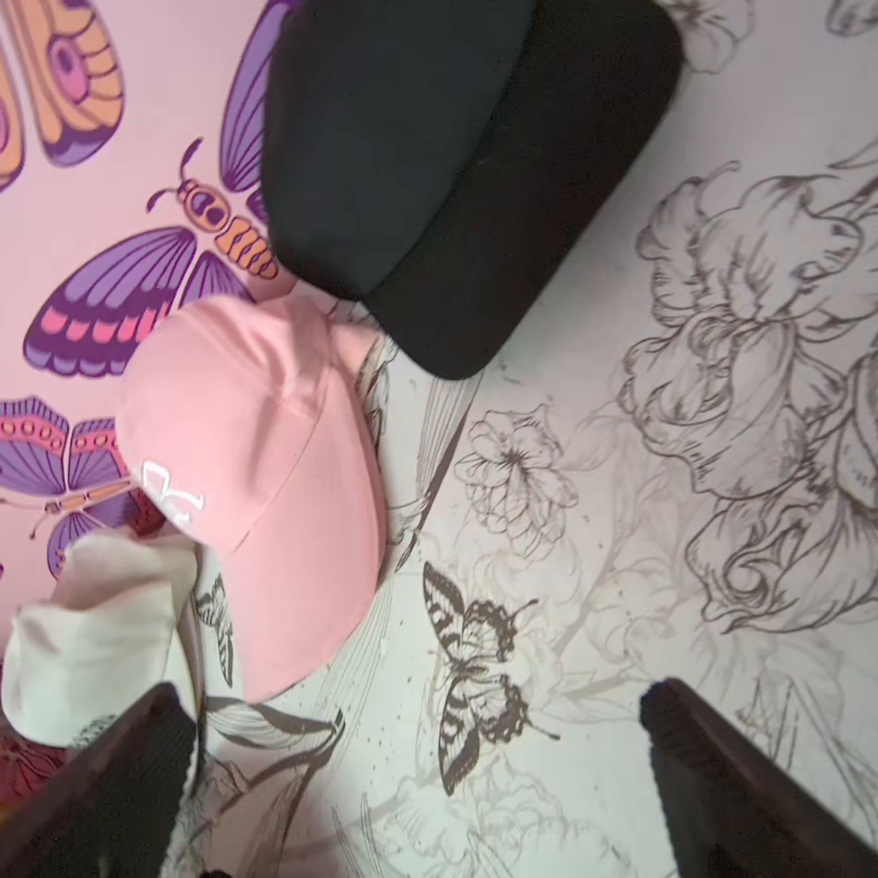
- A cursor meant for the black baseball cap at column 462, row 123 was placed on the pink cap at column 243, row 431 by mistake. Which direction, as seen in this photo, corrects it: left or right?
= right
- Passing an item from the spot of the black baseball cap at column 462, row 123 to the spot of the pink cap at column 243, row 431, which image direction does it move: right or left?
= left
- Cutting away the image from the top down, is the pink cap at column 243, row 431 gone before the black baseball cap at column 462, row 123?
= no
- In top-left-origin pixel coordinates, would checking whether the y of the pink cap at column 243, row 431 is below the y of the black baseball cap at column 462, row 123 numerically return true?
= no
